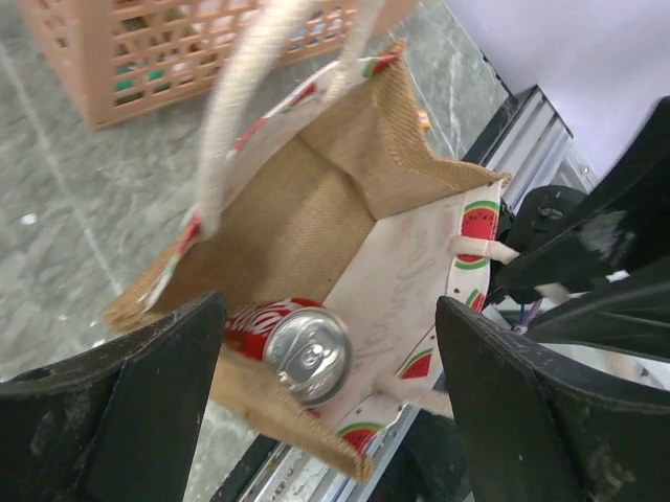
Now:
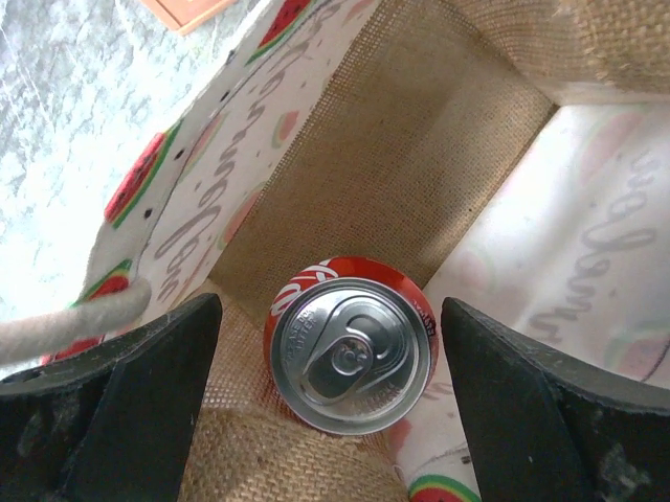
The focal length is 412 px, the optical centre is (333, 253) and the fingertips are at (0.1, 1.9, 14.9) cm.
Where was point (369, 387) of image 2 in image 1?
[320, 376]
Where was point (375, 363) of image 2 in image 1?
[322, 361]
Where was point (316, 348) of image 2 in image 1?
[290, 355]
